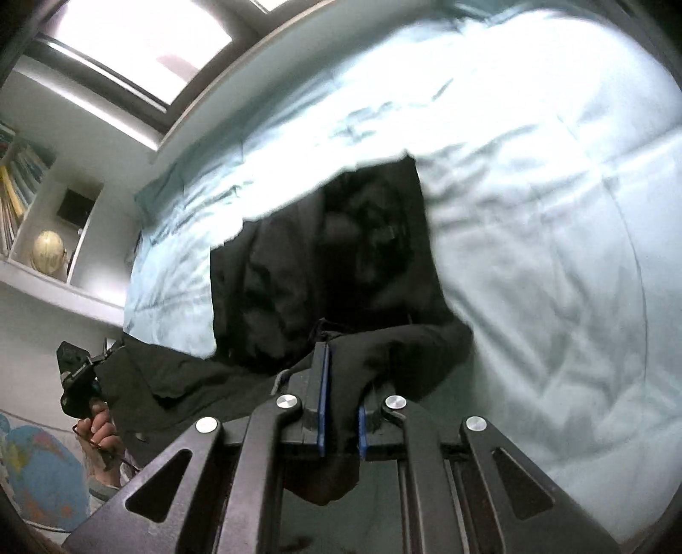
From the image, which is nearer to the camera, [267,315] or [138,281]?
[267,315]

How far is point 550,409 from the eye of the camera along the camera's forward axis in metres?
0.195

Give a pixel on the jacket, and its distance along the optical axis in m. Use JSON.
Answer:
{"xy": [333, 256], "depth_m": 0.359}

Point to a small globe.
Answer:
(49, 252)

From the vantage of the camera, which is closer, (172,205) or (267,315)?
(267,315)

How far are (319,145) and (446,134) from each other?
299mm

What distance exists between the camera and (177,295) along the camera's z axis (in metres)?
0.683

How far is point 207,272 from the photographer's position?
2.032ft

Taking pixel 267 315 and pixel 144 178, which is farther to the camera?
pixel 144 178

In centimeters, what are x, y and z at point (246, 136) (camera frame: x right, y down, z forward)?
(-31.0, -48.7, 72.9)

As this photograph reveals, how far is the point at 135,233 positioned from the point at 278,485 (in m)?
1.540

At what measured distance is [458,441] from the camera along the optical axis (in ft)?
0.200

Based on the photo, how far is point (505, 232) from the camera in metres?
0.289

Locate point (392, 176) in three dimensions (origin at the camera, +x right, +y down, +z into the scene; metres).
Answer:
(0.076, -0.158, 0.361)

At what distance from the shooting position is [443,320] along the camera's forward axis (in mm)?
280

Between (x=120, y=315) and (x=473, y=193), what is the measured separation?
1422 mm

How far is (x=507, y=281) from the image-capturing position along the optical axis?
0.273 metres

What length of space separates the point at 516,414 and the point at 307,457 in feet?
0.878

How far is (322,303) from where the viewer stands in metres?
0.358
